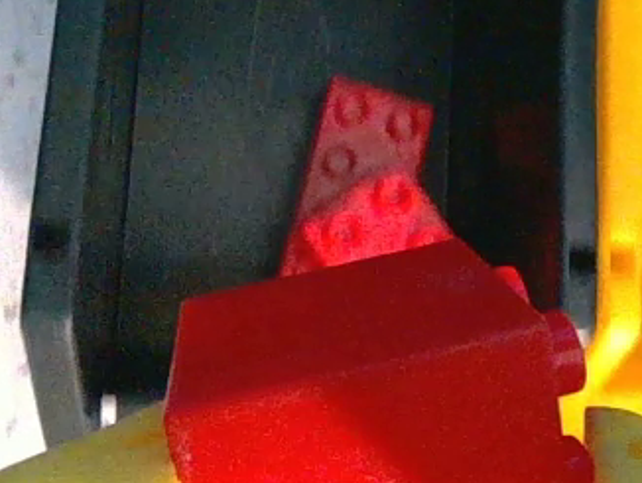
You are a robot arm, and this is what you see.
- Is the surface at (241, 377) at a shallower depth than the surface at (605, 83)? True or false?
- True
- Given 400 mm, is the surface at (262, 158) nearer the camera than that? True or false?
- True
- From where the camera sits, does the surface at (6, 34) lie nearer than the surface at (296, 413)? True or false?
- False
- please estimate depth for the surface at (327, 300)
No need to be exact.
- Estimated at 92 mm.
